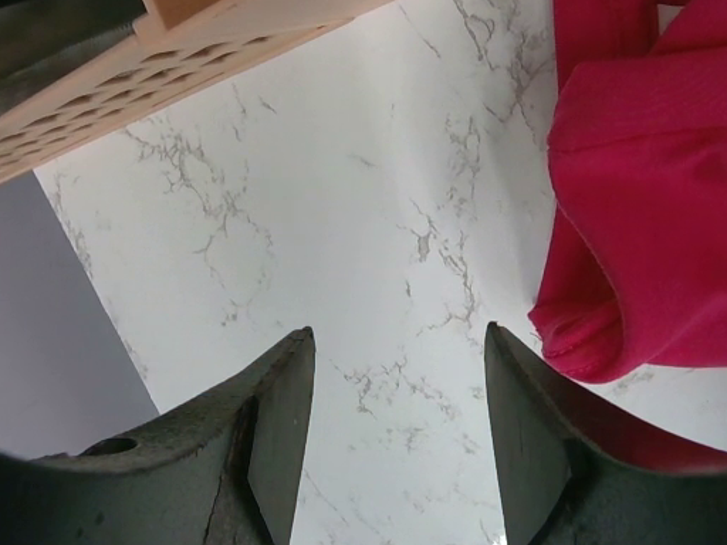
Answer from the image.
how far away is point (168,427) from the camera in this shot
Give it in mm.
84 mm
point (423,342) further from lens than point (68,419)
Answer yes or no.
No
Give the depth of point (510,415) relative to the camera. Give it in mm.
112 mm
